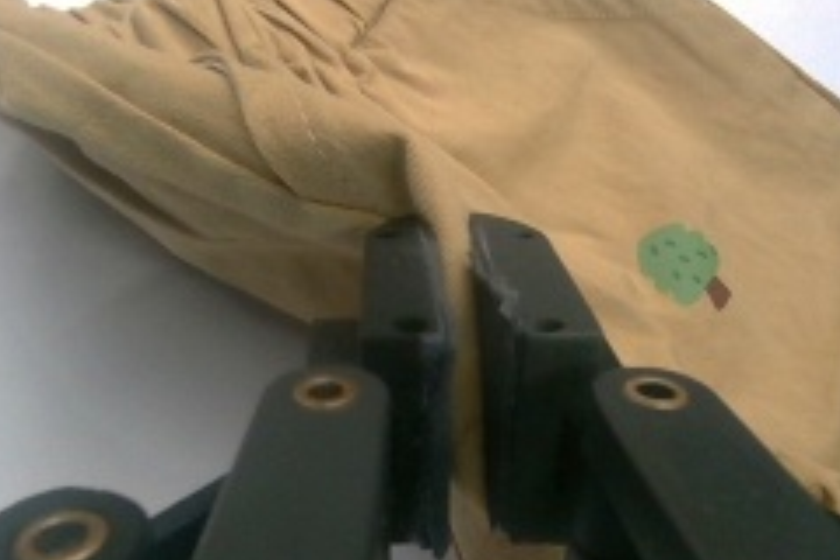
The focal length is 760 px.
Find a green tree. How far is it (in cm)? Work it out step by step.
Location: (677, 260)
Opposite edges: (654, 236), (723, 305)
Apparent span = sqrt((723 - 654)**2 + (305 - 236)**2) = 98 px
Physical span ~ 2.9 cm
Depth = focal length * physical span / apparent span = 760 * 2.9 / 98 = 22.5 cm
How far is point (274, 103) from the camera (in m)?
0.135
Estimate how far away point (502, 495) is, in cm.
9.4
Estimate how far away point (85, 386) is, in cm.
16.7
